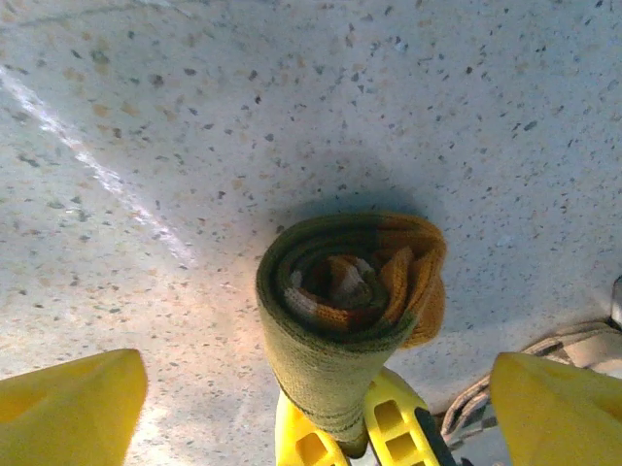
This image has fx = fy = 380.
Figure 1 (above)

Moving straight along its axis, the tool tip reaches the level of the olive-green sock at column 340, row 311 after three centimetres.
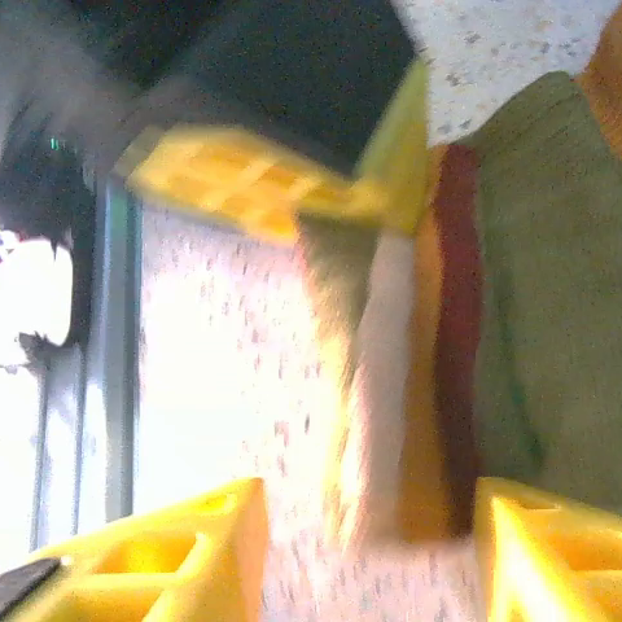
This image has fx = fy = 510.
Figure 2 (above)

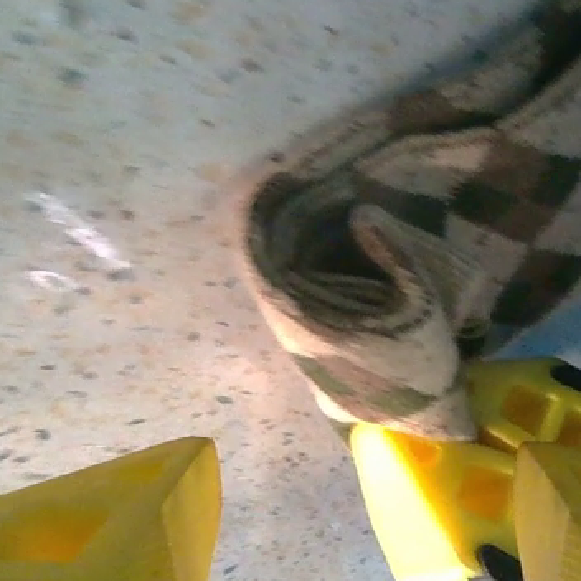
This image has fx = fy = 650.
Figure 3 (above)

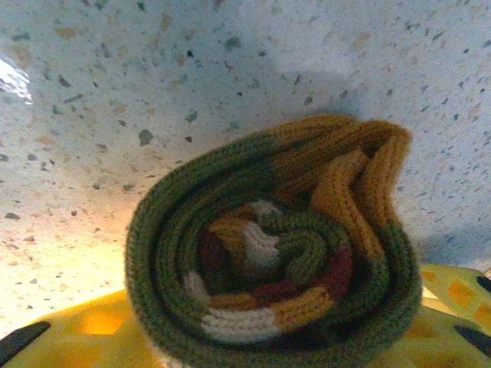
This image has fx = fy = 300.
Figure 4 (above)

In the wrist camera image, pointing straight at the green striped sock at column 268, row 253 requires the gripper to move up.
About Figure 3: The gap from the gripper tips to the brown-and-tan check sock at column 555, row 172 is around seven centimetres.
